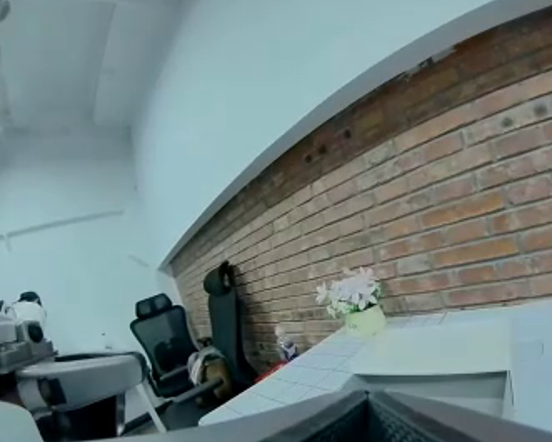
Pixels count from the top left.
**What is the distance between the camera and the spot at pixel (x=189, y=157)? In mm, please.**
1557 millimeters.

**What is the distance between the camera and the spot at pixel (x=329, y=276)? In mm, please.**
936 millimeters.

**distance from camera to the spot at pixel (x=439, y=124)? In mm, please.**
564 millimeters.

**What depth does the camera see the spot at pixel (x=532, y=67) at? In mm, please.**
358 millimeters.

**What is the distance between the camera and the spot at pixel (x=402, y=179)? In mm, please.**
664 millimeters.

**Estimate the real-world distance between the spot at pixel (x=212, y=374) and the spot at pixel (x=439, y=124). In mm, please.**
1467 millimeters.

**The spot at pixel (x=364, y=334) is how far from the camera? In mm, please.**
644 millimeters.

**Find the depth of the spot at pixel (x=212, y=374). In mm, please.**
1220 millimeters.

